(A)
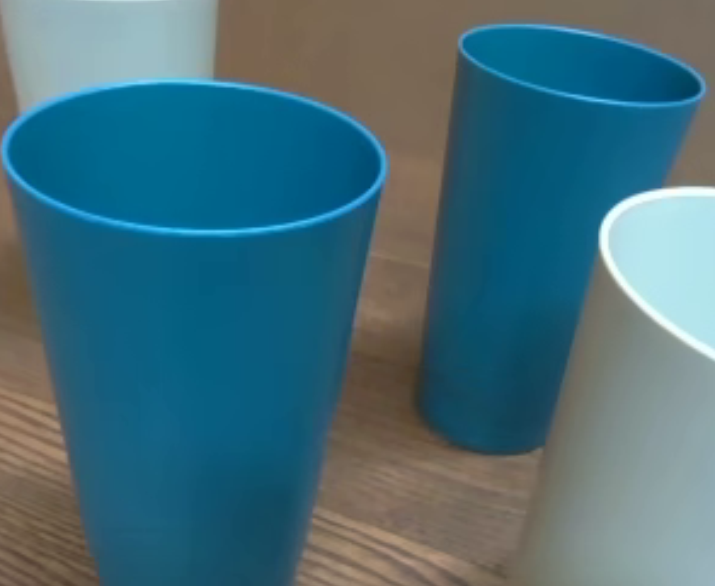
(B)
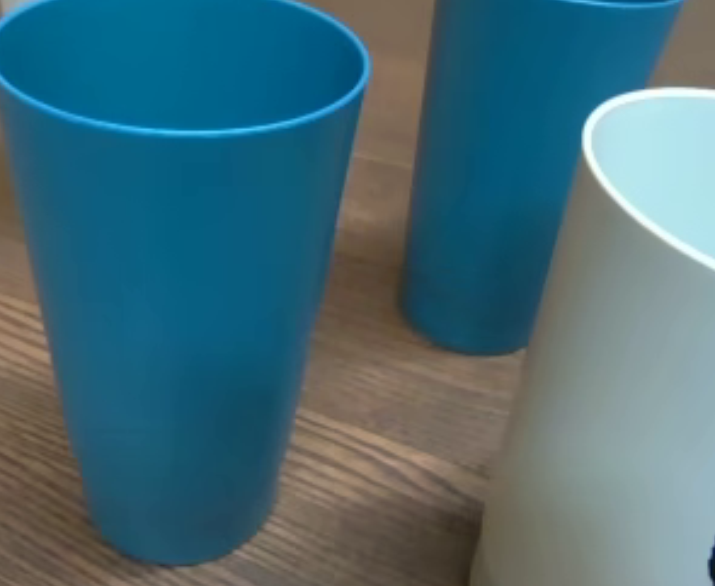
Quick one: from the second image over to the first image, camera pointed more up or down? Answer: Up
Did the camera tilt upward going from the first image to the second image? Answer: No
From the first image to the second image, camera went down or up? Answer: Down
